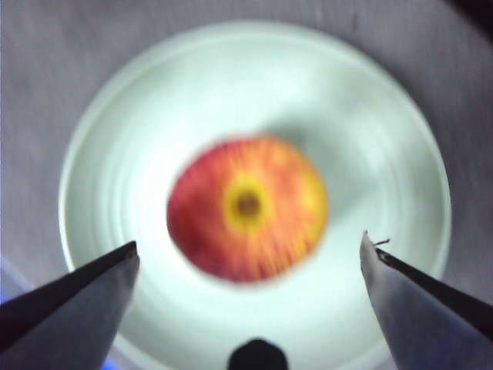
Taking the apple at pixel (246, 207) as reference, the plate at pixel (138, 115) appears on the left side in the photo.
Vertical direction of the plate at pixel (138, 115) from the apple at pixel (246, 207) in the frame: up
